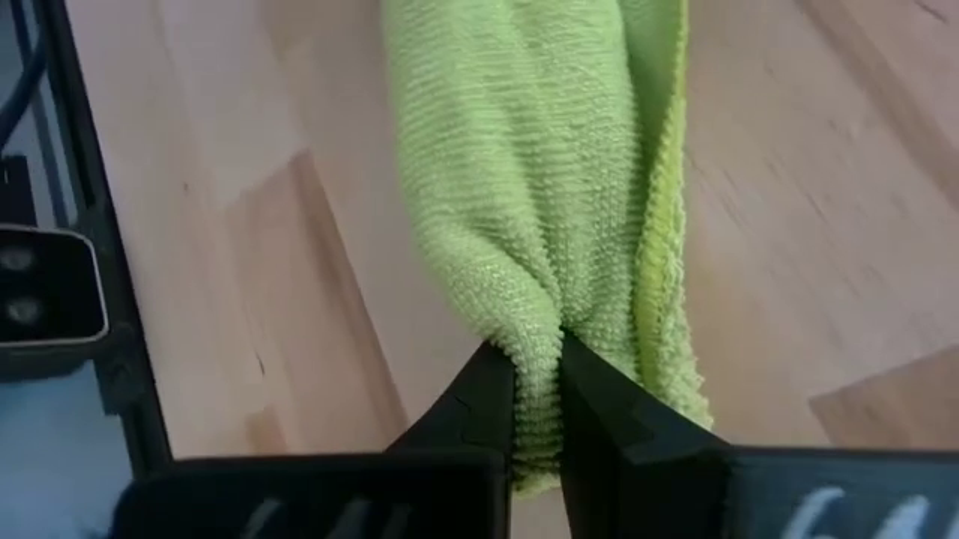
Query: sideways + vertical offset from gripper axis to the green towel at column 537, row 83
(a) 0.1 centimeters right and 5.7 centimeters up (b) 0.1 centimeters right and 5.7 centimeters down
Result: a
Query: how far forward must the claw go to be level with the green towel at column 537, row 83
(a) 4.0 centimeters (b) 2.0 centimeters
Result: b
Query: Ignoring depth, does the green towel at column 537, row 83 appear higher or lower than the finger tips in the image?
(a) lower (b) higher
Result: b
